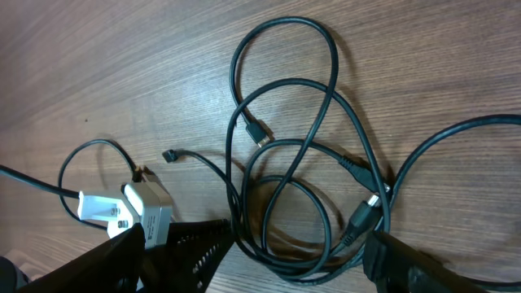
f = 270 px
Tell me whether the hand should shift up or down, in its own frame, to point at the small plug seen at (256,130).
down
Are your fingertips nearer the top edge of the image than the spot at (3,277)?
yes
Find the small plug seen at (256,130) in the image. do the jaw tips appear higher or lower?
lower
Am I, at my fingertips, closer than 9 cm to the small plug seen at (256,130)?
no
